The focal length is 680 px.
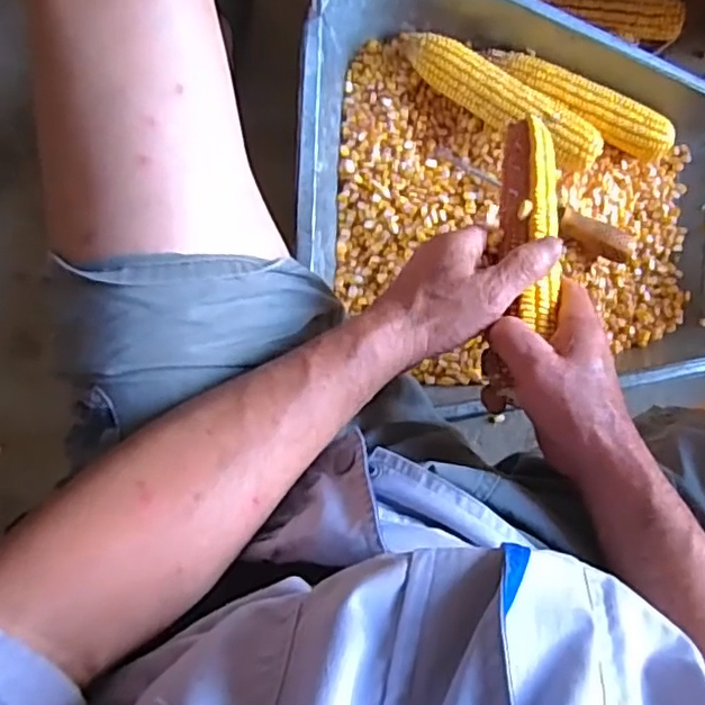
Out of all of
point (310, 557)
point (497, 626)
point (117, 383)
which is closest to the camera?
point (497, 626)

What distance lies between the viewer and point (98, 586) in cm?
31.9

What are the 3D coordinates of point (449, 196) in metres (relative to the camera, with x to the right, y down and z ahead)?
(0.099, -0.157, 0.663)

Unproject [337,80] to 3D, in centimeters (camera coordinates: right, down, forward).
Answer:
(-1.0, -26.6, 66.0)

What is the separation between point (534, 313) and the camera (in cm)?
41.9

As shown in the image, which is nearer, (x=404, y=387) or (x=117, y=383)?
(x=117, y=383)

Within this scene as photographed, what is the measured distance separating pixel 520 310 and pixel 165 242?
21.0 centimetres

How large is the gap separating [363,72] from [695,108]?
0.37 meters

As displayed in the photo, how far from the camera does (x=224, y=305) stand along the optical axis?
39.9 centimetres

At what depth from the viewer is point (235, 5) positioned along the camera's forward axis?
0.82m

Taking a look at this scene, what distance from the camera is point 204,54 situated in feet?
1.29

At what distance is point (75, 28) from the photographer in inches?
14.13

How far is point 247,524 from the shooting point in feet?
1.18

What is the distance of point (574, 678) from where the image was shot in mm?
239

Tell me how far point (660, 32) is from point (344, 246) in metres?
0.48

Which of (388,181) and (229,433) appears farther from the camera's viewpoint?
(388,181)

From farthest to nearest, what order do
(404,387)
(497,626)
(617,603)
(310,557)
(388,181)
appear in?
(388,181), (404,387), (310,557), (617,603), (497,626)

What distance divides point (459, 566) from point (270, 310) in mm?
216

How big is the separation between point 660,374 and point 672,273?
0.14 meters

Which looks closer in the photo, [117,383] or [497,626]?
[497,626]

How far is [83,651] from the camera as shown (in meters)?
0.32

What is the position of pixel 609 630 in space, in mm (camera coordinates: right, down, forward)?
(107, 114, 271)

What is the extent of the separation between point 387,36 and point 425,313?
0.42 m
